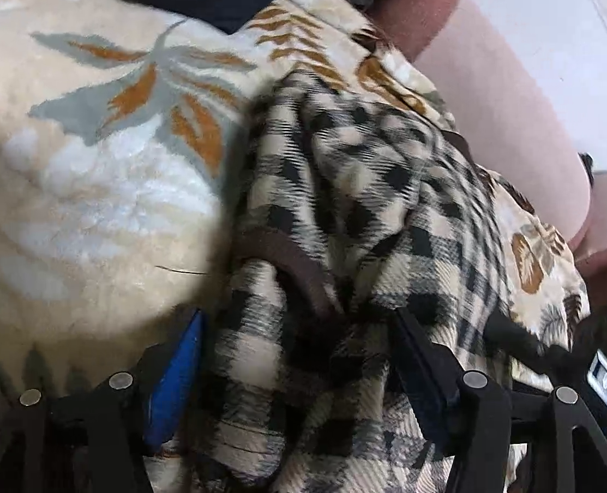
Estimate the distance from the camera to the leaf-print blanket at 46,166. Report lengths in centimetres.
10.8cm
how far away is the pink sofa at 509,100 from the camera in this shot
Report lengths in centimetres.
48.3cm
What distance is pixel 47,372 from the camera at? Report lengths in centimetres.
8.5cm
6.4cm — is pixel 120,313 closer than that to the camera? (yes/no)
No
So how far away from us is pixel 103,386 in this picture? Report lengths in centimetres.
7.0cm
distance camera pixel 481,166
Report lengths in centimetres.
56.5cm
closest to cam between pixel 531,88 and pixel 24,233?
Pixel 24,233
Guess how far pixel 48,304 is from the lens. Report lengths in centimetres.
9.4cm
